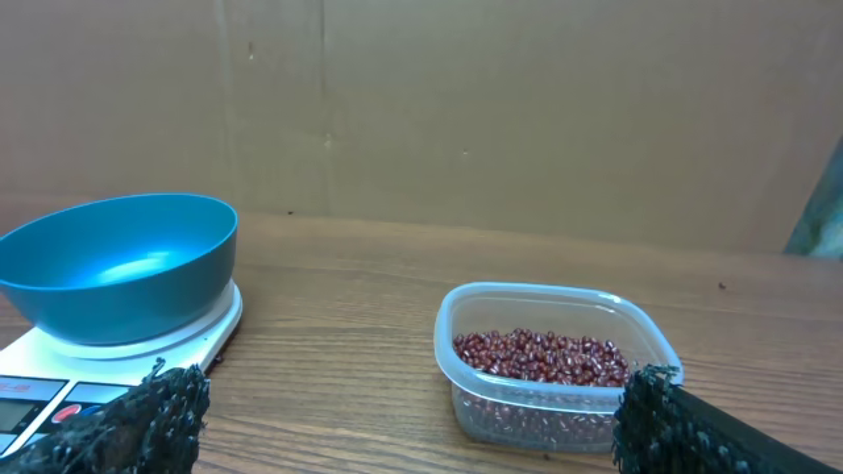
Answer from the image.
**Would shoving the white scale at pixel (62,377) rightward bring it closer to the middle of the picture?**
yes

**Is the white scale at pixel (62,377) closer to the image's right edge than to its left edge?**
no

